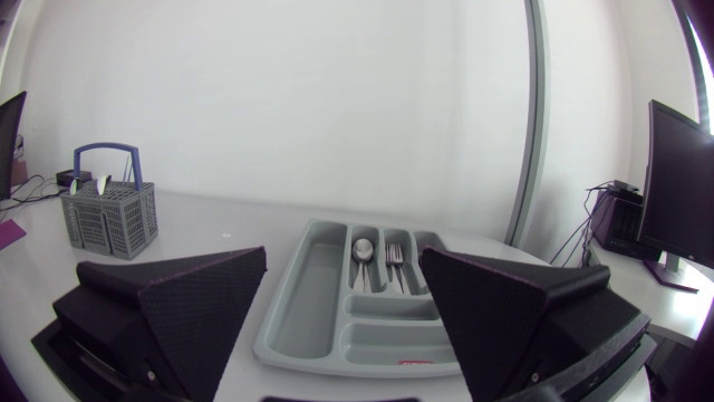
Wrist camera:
**Question:** Is the surface at (300, 332) nearer the camera than the surface at (463, 209) is? Write 1 for yes and 0 for no.
**Answer:** 1

**Question:** Tell me whether the surface at (218, 309) is closer to the camera than the surface at (166, 161). Write 1 for yes and 0 for no.
**Answer:** 1

**Question:** Compute the depth of the surface at (466, 21) in camera coordinates. In cm, please.
**Answer:** 68.8 cm

**Question:** Work out how far the surface at (166, 161) is from the surface at (218, 309). In cm, please.
**Answer:** 94.8 cm

